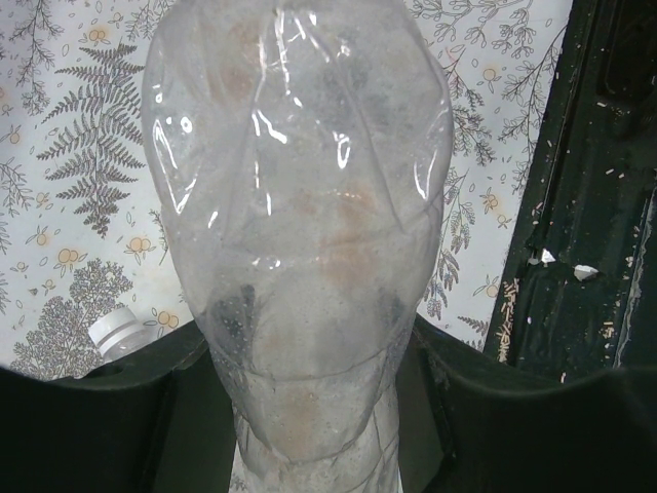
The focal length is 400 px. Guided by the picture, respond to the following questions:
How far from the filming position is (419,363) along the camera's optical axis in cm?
9.3

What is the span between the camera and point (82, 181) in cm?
31.7

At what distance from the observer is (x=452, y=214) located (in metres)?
0.290

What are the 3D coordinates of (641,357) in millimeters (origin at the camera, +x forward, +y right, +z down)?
(272, 219, 74)

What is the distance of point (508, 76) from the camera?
0.966 ft

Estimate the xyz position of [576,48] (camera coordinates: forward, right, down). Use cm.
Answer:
(29.5, 19.0, -14.9)

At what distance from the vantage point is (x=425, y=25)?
303 mm

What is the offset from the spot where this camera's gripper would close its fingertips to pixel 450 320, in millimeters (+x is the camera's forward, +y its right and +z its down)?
(136, 93, 32)

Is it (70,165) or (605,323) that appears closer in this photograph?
(605,323)

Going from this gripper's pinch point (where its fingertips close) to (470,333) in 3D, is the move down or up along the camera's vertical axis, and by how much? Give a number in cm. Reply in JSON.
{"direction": "down", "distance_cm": 4.1}

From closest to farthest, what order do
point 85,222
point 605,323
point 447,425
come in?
point 447,425 → point 605,323 → point 85,222

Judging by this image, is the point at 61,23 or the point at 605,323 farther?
the point at 61,23

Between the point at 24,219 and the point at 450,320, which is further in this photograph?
the point at 24,219

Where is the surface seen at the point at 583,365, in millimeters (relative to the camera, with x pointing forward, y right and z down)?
(278, 184, 80)

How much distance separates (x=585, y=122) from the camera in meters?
0.291

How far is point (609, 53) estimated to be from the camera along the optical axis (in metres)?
0.291

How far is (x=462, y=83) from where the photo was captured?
0.297 metres

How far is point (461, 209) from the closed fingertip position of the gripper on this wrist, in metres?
0.181

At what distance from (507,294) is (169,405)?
0.270 meters

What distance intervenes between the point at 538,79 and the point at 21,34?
415mm

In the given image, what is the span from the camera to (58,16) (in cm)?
33.0

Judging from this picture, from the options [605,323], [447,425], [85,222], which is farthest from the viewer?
[85,222]

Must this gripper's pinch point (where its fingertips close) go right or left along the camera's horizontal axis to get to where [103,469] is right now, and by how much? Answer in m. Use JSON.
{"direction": "left", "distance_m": 0.031}

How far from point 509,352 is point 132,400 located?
0.286m

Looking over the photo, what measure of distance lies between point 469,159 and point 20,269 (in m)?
0.357

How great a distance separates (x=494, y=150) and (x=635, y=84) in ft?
0.364

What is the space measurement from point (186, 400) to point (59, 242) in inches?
11.56
